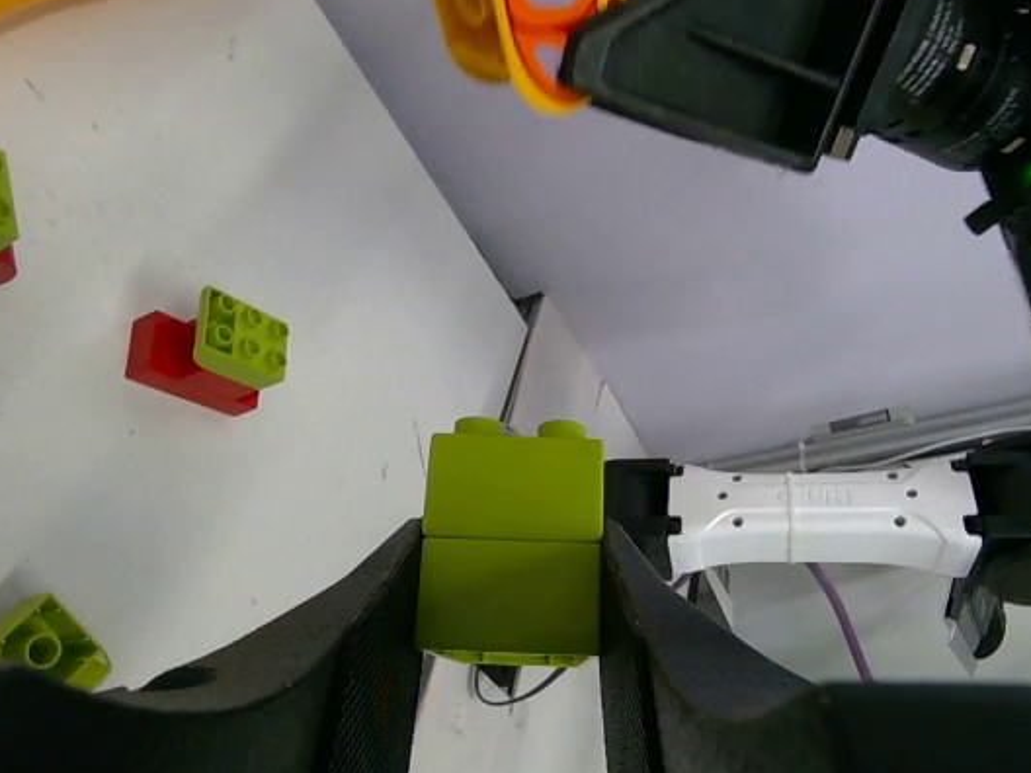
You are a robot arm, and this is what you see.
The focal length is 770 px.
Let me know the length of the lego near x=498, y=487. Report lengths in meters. ~0.030 meters
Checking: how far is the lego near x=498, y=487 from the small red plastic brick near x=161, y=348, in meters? ~0.295 meters
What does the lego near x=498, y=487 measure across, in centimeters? ~1.8 centimeters
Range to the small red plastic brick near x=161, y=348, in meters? ~0.362 meters
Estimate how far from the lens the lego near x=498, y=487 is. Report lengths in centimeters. ~13.0 centimeters
